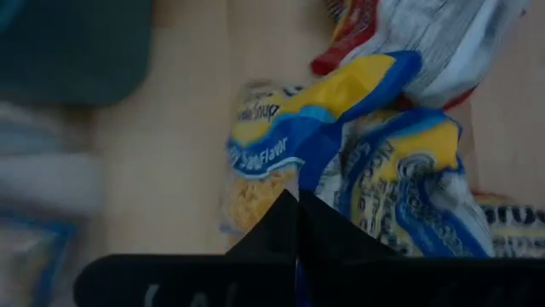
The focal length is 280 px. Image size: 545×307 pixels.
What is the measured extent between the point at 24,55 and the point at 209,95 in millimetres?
113

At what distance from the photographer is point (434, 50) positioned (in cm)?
15.2

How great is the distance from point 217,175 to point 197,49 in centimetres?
10.3

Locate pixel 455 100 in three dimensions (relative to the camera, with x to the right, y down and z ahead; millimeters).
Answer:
(115, -36, 175)

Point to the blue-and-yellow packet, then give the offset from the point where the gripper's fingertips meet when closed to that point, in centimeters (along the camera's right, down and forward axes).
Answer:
[341,111], offset (1.9, -3.9, 1.1)

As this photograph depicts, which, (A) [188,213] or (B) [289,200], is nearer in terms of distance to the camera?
(B) [289,200]

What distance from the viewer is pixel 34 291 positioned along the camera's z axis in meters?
0.173

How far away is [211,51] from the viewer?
22.2 centimetres

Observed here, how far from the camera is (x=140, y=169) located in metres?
0.216

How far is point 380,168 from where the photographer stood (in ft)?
0.458

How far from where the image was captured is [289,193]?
10.0cm

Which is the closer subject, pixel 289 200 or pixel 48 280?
pixel 289 200

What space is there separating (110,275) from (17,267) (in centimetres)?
18.1

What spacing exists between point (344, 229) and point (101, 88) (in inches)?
7.69

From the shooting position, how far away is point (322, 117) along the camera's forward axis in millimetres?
119

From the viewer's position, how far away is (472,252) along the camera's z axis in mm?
127

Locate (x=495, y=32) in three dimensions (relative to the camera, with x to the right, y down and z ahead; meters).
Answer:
(0.123, -0.069, 0.153)

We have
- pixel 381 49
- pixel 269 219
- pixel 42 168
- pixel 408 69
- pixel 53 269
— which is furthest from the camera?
pixel 42 168
